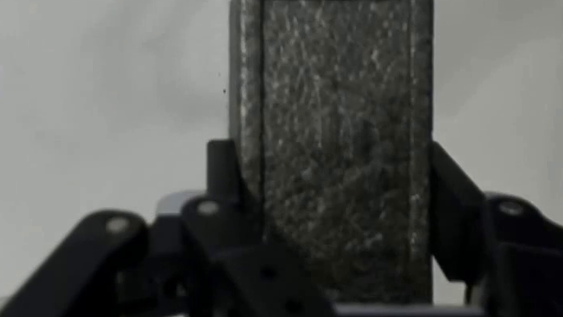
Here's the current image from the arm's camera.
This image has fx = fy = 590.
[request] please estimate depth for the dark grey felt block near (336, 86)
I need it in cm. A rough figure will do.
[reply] 15 cm.
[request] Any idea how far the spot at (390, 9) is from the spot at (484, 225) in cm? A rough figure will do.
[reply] 6 cm.
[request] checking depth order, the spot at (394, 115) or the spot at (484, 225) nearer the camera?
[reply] The spot at (484, 225).
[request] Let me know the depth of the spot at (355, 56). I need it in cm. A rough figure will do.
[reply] 15 cm.
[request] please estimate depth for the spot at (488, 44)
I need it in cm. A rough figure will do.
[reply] 65 cm.
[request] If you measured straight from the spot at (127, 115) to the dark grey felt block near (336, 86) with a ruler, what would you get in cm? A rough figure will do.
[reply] 17 cm.
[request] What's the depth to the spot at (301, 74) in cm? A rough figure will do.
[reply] 14 cm.
